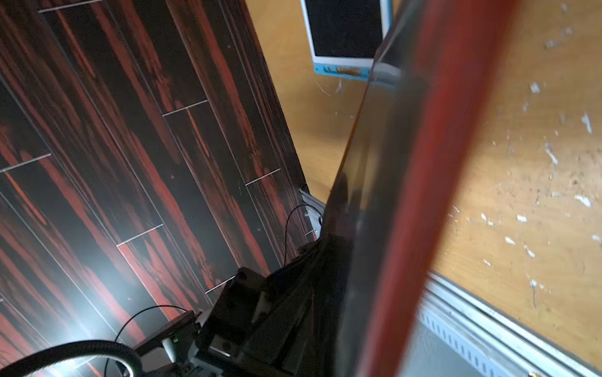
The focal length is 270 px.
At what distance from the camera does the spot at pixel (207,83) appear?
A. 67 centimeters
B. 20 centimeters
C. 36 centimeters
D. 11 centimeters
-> A
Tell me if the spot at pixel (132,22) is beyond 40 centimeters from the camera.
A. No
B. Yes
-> B
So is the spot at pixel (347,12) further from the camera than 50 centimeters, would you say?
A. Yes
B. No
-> B
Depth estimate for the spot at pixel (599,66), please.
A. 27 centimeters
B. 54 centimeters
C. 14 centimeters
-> C
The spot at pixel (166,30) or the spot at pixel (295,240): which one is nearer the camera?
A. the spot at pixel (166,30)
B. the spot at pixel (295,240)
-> A
